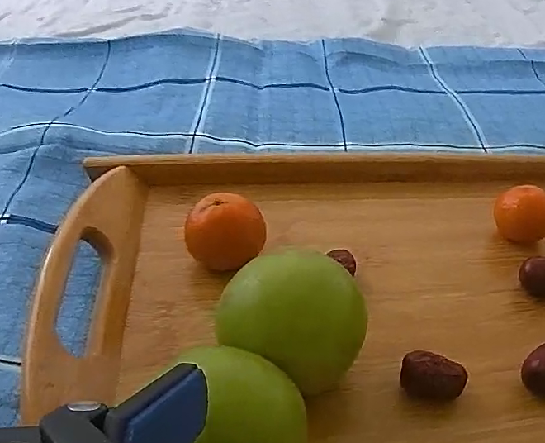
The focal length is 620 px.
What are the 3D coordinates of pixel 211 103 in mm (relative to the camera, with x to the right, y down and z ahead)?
(-50, -92, 482)

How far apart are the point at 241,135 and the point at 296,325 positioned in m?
0.240

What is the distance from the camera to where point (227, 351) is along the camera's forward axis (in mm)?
205

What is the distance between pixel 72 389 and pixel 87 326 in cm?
5.7

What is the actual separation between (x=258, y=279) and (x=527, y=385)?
12.8cm

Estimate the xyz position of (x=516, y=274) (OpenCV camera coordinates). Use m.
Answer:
(0.134, 0.030, 0.321)

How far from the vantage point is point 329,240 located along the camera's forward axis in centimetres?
34.6

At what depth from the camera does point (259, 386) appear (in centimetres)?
19.6

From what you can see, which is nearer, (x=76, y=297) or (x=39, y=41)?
(x=76, y=297)

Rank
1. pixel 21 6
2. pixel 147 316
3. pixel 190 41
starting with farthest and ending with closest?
pixel 21 6, pixel 190 41, pixel 147 316

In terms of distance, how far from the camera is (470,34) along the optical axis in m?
0.723

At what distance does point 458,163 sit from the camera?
39.3 centimetres

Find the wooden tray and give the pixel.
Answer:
(78, 279)

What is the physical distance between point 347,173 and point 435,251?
84 mm

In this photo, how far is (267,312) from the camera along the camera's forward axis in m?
0.228

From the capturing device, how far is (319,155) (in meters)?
0.392

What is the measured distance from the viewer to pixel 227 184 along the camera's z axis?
1.281ft

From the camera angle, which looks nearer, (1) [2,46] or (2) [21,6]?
(1) [2,46]
